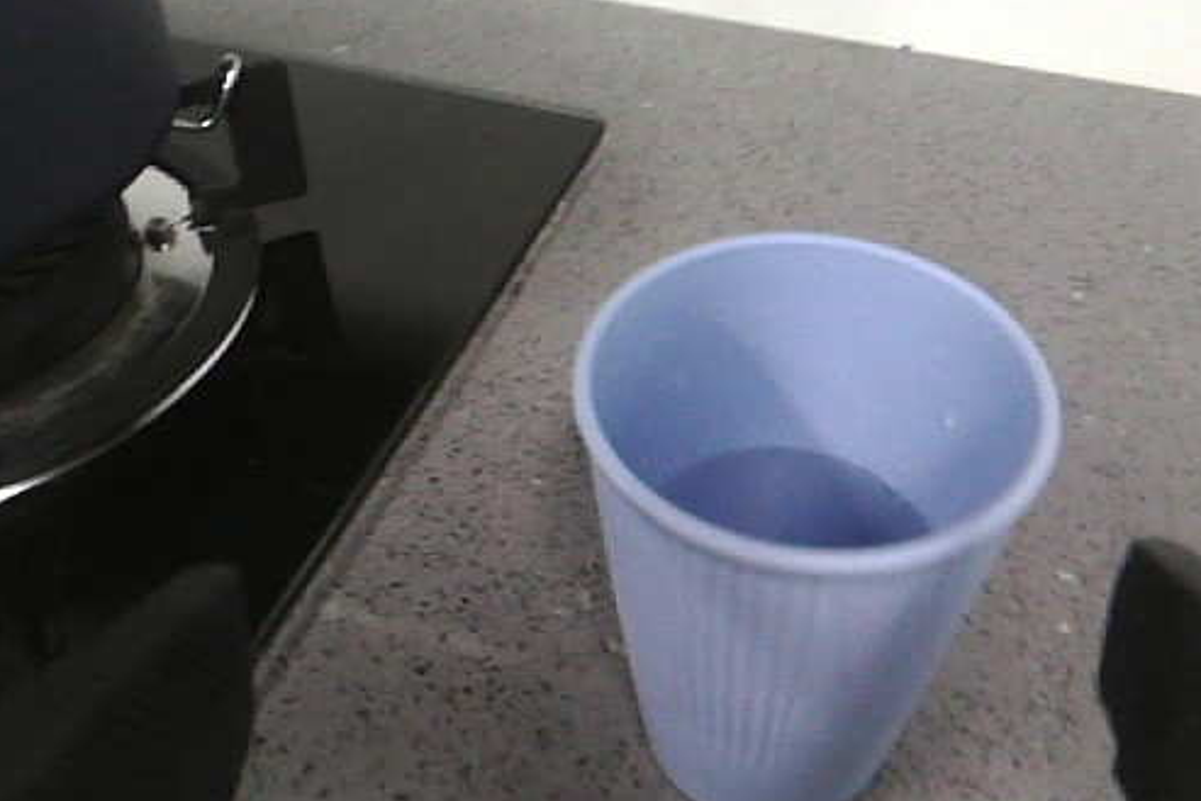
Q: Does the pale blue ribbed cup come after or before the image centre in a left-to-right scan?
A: after
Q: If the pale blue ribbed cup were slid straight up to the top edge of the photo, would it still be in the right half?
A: yes
